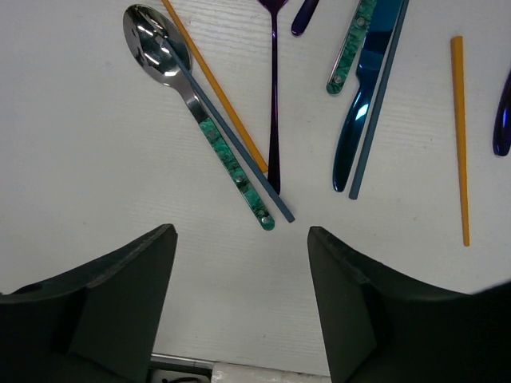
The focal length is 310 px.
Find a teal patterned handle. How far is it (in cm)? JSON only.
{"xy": [208, 127], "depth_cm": 26.1}
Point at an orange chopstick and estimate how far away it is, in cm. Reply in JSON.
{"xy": [457, 43], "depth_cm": 24.7}
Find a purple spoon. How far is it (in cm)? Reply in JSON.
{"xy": [274, 163], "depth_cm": 27.7}
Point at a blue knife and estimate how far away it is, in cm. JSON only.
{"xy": [386, 13], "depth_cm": 24.1}
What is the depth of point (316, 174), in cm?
28.0
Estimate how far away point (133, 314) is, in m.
0.10
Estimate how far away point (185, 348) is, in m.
0.33
